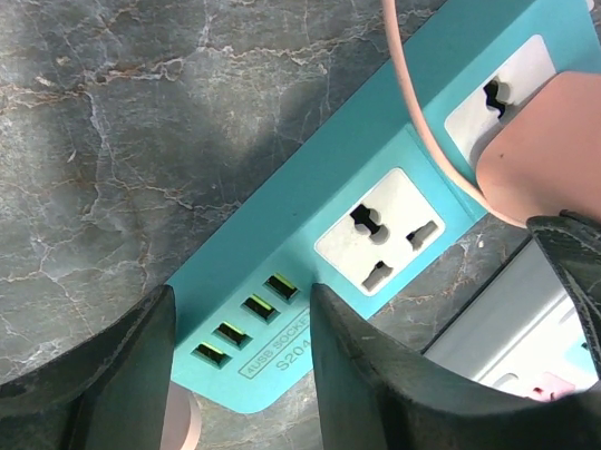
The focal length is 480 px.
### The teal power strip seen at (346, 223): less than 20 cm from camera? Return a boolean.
True

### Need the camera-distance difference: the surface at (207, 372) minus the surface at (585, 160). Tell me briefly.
Estimated 3.3 cm.

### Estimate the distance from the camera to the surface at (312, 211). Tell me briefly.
I'd say 13.9 cm.

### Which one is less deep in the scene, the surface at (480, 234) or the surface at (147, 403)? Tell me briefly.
The surface at (147, 403), I think.

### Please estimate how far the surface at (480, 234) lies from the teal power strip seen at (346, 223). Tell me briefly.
It comes to 9.4 cm.

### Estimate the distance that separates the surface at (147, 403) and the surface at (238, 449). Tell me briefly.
Estimated: 14.5 cm.

